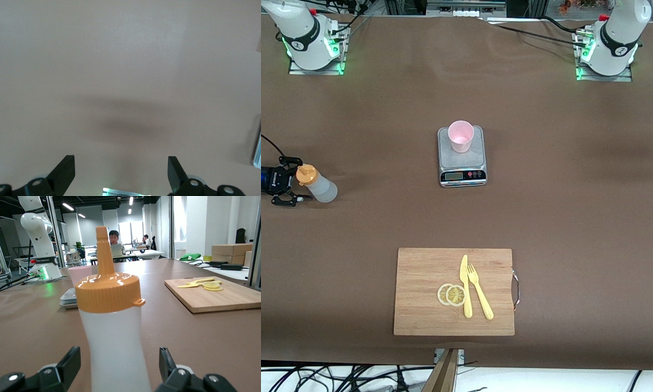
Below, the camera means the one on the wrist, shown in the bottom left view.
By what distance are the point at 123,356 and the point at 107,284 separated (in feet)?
0.19

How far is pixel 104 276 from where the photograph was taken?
120 millimetres

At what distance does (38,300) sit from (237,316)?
0.68 meters

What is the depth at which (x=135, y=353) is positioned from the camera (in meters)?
0.13

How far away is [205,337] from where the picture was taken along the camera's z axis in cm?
31.1

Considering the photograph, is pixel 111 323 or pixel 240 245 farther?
pixel 240 245

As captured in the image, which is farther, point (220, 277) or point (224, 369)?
point (220, 277)

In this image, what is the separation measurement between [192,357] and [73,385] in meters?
0.19

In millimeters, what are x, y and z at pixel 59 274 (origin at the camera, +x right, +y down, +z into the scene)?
(-483, -132, 1056)

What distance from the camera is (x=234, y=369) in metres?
0.23

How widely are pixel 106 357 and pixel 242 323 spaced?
34.8 centimetres

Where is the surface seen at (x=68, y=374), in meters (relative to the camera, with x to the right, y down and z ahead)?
(-0.050, 0.063, 0.124)

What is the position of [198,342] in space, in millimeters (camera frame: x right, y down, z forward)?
(126, 90, 295)

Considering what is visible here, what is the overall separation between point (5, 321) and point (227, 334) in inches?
22.55

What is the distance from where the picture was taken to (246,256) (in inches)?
39.87

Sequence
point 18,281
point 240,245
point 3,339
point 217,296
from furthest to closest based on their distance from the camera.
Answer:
point 240,245 > point 18,281 > point 217,296 > point 3,339

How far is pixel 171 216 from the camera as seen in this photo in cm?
152.9

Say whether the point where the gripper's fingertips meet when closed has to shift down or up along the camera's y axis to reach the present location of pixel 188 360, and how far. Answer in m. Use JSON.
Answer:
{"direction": "down", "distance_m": 0.046}

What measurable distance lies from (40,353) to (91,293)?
0.881ft

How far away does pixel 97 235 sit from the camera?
0.393 ft

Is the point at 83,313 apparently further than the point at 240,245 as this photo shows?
No

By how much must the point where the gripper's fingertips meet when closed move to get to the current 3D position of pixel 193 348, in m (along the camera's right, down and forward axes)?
(0.122, 0.036, 0.116)

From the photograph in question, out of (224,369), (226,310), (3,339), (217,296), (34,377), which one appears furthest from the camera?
(217,296)

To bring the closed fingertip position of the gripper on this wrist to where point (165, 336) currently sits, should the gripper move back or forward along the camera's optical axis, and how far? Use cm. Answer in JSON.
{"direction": "forward", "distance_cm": 16.0}

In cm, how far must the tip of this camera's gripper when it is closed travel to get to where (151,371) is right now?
10.1

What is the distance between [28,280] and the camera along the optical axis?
0.97 m

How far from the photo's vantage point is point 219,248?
1188 mm
